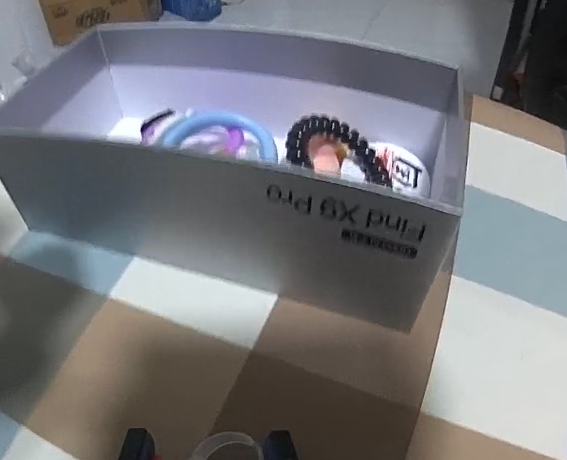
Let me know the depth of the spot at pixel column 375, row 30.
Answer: 133.9 cm
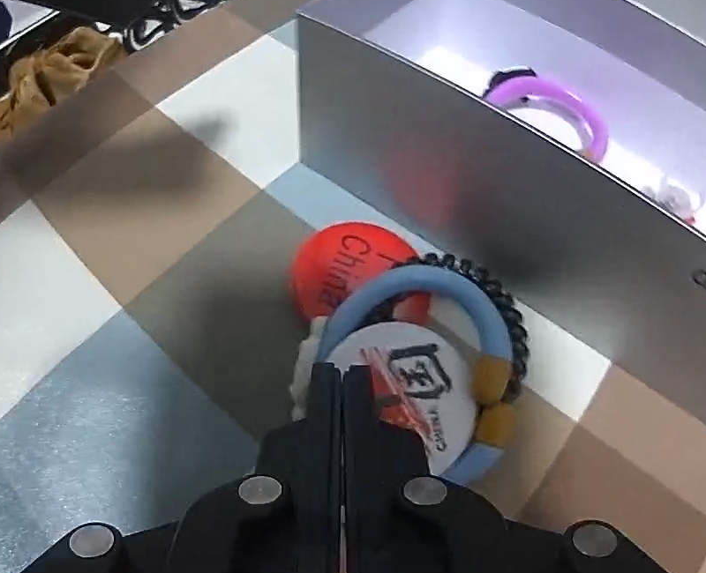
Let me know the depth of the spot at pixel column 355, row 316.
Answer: 14.1 cm
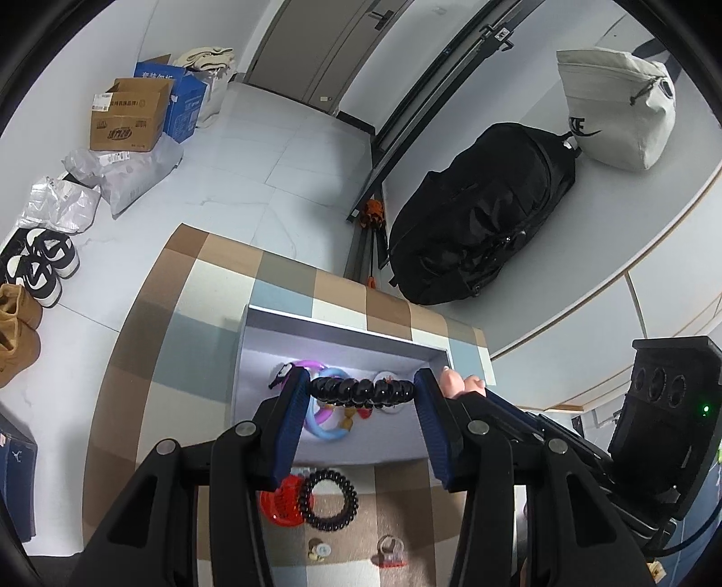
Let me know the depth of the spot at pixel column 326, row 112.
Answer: 194.6 cm
